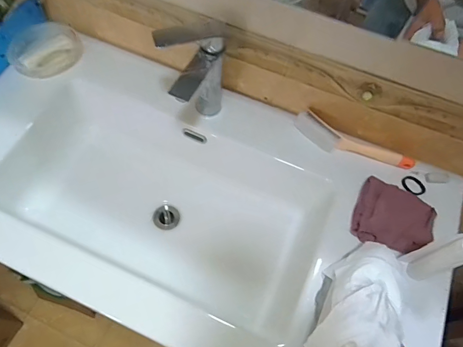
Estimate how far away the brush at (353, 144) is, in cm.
65.6
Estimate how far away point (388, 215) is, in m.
0.601
